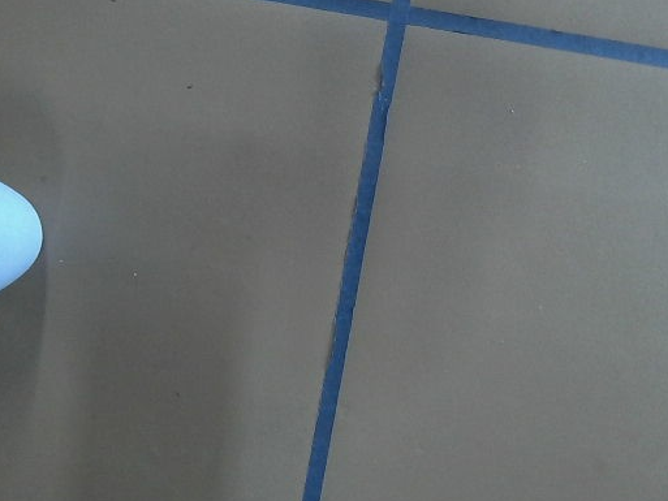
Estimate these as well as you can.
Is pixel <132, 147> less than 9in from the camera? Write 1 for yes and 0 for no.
0
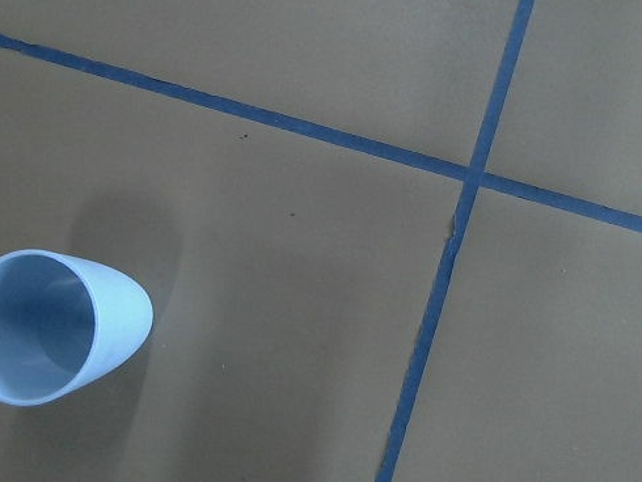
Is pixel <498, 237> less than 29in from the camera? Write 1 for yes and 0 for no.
1
